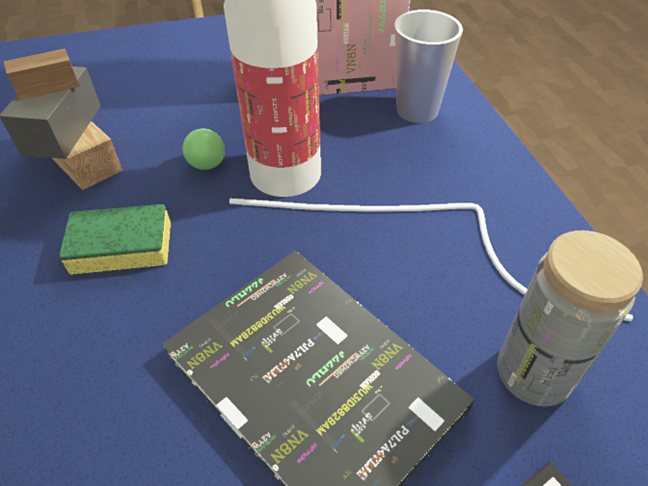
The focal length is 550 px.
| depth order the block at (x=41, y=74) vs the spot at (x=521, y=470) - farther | the block at (x=41, y=74) |
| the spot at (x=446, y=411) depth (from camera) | 40.5 cm |
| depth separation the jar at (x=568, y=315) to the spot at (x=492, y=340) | 13.1 cm |
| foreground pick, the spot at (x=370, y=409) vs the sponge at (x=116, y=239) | the spot at (x=370, y=409) |
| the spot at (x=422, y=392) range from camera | 41.6 cm |
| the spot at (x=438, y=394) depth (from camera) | 41.4 cm |
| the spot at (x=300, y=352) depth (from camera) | 44.1 cm |
